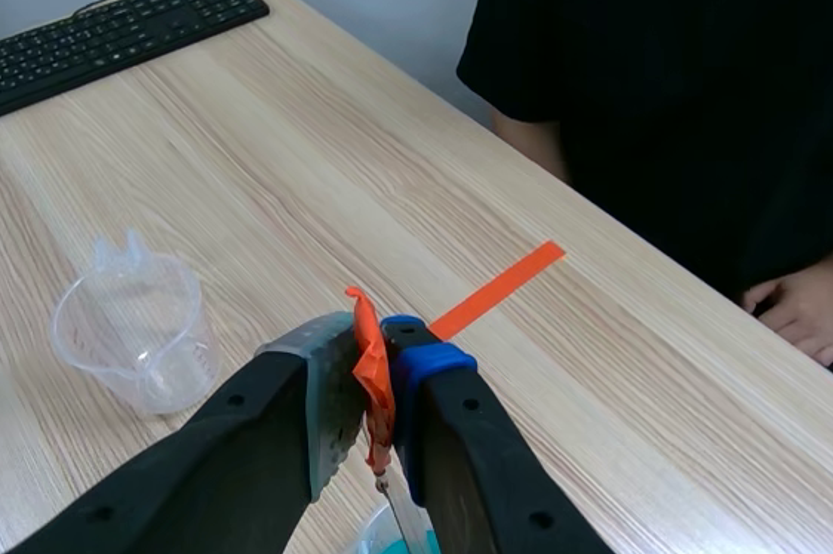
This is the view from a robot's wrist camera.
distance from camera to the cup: 46.9 cm
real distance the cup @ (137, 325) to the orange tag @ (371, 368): 42.5 cm
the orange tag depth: 11.0 cm
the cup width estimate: 11.4 cm
